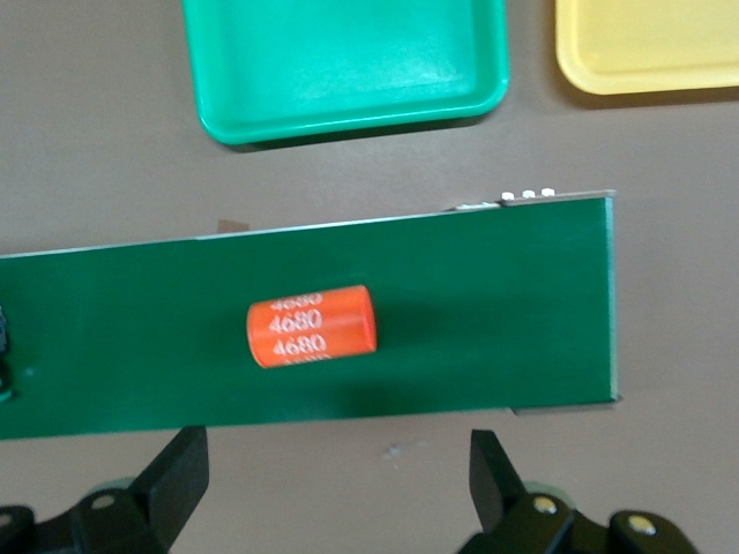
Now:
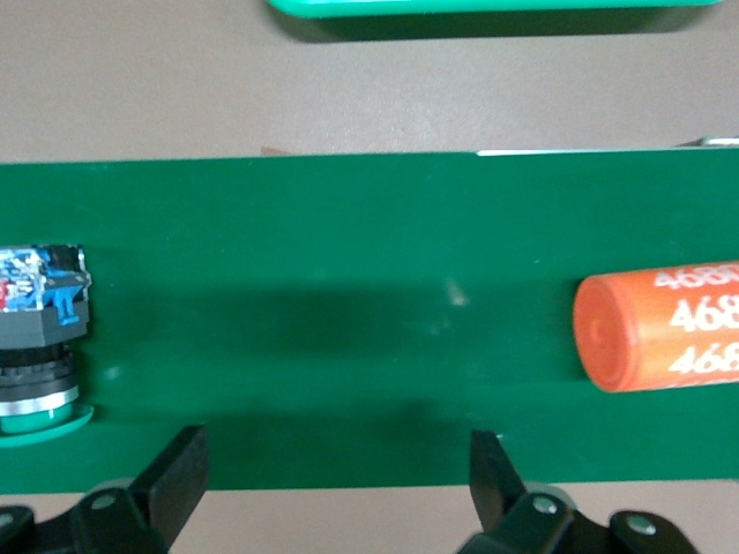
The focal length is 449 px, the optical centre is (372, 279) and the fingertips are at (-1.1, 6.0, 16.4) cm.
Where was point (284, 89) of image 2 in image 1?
[229, 182]
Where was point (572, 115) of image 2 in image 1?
[411, 184]
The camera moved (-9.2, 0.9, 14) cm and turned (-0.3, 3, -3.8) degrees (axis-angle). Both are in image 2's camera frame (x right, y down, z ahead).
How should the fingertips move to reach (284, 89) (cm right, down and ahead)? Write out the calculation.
In image 1: (229, 182)
Lens distortion: small
With the camera's turn undone = (229, 182) rotated by (0.3, -3, 3.8) degrees = (209, 168)
Shift in y = 168 - 89 = 79 px
Pixels from centre = 168 - 279 = -111 px
Depth = (focal length × move down - pixels from centre × move ahead) / shift = (449 × 0.9 - (-111) × 14) / 79 = (404.1 - (-1554)) / 79 = 1958.1 / 79 = 24.8 cm
Right of the camera = (x - centre x) × depth / focal length = (284 - 372) × 24.8 / 449 = -4.9 cm
Down from the camera = (y - centre y) × depth / focal length = (89 - 279) × 24.8 / 449 = -10.5 cm
Offset = (right, down, depth) - fingertips = (-4.9, -10.5, 24.8) - (-1.1, 6.0, 16.4) = (-3.8, -16.5, 8.4) cm
Would the fingertips close on that exact spot? no
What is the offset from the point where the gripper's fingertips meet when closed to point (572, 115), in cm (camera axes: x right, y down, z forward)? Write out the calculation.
In image 1: (411, 184)
Lens distortion: small
With the camera's turn undone = (411, 184) rotated by (0.3, -3, 3.8) degrees = (394, 184)
Shift in x = 394 - 572 = -178 px
Pixels from centre = 394 - 372 = 22 px
Depth = (focal length × move right - pixels from centre × move ahead) / shift = (449 × (-9.2) - 22 × 14) / (-178) = (-4130.8 - 308) / (-178) = -4438.8 / (-178) = 24.9 cm
Right of the camera ≈ 11.2 cm
Down from the camera ≈ -9.2 cm
Offset = (right, down, depth) - fingertips = (11.2, -9.2, 24.9) - (-1.1, 6.0, 16.4) = (12.3, -15.2, 8.5) cm
Would the fingertips close on that exact spot? no
